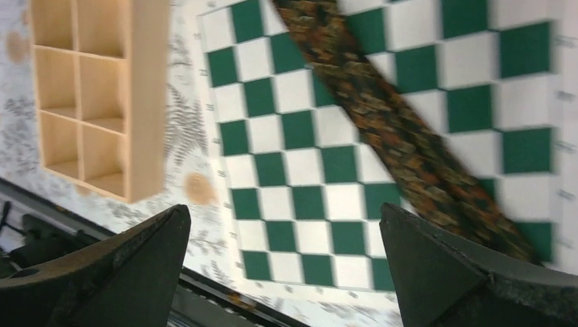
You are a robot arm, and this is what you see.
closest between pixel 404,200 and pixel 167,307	pixel 167,307
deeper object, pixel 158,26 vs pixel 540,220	pixel 158,26
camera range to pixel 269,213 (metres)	0.36
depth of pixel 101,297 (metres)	0.08
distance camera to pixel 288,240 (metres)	0.36
